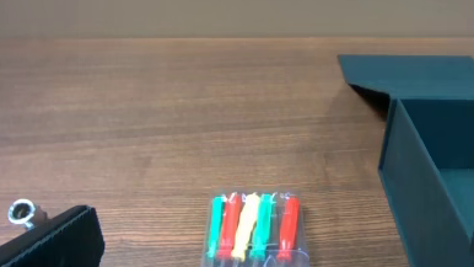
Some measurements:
the screwdriver at 291,204 separation from fingertips (m) = 0.223
